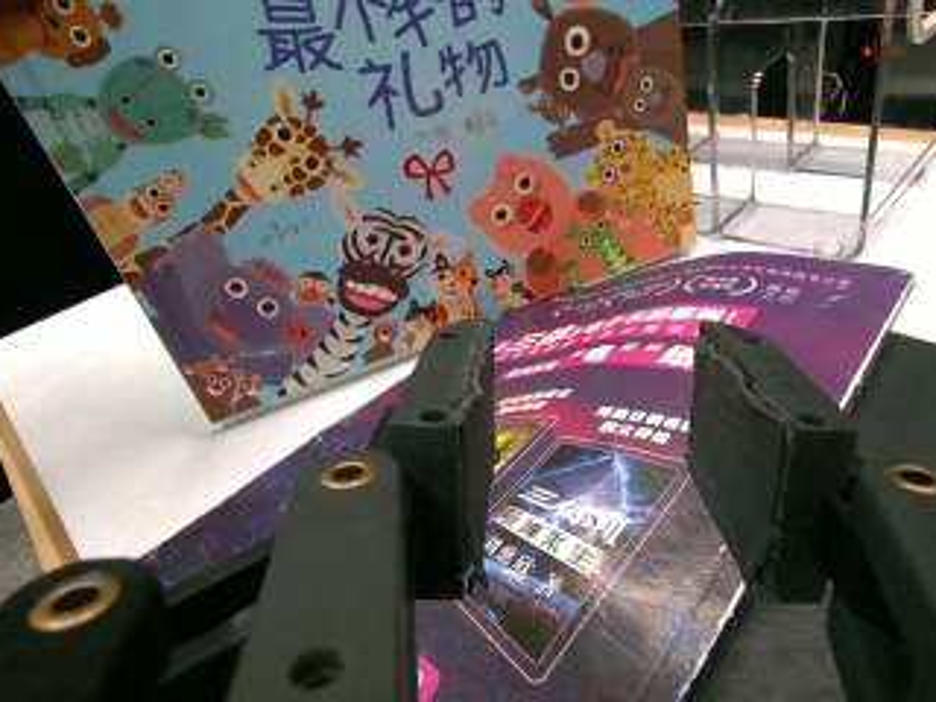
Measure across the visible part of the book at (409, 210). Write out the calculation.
Real size ≈ 27.5 cm
Edge pixels: (83, 210), (691, 210)
Size in pixels = 691 - 83 = 608 px
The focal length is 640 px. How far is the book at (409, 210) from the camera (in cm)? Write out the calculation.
Depth = focal length × real size / size in pixels = 640 × 27.5 / 608 = 28.9 cm
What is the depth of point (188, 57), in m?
0.235
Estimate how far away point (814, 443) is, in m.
0.072
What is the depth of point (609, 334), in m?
0.235
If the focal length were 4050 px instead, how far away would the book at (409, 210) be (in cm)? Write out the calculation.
Depth = focal length × real size / size in pixels = 4050 × 27.5 / 608 = 183.2 cm
